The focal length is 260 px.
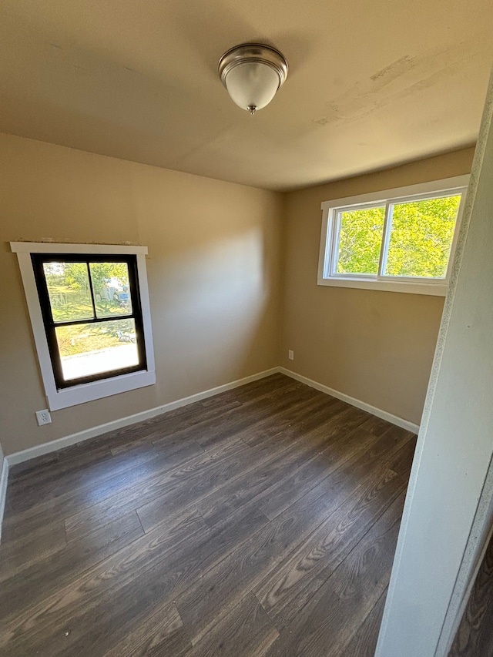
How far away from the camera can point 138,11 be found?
2.77ft

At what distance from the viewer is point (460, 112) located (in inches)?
54.9

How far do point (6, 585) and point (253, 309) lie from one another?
2810 mm

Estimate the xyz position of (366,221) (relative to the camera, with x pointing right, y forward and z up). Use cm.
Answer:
(120, 263, 107)

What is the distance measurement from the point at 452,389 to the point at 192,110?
1.70m

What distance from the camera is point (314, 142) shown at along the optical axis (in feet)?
5.84

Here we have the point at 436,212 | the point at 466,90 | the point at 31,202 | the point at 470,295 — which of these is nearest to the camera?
the point at 470,295

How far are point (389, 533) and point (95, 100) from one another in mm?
2846

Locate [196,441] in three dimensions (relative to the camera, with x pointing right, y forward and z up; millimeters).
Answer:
(-439, 2328, -1000)

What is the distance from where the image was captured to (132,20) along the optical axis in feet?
2.88

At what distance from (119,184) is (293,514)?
2.74 meters

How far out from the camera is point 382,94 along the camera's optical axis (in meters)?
1.25

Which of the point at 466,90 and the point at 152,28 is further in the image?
the point at 466,90

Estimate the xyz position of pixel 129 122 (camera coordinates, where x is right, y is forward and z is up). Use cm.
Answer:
(-67, 152, 119)

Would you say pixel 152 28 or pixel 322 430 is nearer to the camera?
pixel 152 28

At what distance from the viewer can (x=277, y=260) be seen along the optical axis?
340 centimetres

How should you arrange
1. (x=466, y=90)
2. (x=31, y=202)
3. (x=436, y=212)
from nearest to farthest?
(x=466, y=90)
(x=31, y=202)
(x=436, y=212)

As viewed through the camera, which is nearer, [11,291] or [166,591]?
[166,591]

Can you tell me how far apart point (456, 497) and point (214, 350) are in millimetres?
2571

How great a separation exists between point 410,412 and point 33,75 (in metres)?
3.35

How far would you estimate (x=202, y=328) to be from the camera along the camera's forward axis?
2.88 m

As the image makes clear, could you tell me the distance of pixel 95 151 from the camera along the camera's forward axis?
197 centimetres

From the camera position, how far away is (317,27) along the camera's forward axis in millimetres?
895
